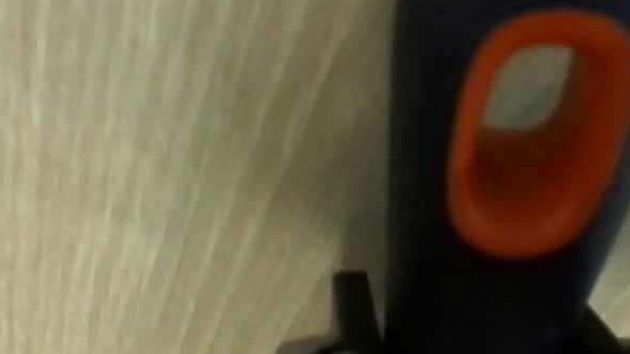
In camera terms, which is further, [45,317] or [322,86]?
[45,317]

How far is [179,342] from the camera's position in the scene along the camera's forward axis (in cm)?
21.8

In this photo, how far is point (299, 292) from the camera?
0.643 ft

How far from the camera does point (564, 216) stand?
0.125 m

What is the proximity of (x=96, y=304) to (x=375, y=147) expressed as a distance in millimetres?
96

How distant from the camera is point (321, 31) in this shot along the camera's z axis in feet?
0.475

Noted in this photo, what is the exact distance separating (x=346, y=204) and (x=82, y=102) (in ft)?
0.197

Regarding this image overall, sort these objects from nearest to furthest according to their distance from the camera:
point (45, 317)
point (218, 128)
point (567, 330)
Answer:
point (567, 330) < point (218, 128) < point (45, 317)

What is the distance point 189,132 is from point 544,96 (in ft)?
0.234

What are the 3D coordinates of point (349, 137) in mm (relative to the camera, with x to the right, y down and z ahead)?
(7, -8, 160)

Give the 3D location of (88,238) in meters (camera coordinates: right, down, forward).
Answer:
(-0.056, 0.015, 0.192)

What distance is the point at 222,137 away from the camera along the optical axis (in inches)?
6.47

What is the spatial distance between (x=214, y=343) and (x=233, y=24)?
103 mm

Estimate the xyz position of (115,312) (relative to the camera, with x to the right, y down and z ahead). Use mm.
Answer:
(-55, 37, 211)

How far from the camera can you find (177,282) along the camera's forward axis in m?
0.200

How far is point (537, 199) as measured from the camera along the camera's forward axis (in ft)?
0.416

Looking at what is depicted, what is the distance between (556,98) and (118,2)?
8.1cm

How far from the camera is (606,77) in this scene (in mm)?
113

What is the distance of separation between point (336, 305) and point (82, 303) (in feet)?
0.297

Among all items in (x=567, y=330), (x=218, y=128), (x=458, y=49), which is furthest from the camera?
(x=218, y=128)

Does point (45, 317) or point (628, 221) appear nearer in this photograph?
point (628, 221)

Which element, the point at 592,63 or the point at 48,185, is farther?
the point at 48,185

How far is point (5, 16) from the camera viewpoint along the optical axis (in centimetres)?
15.1
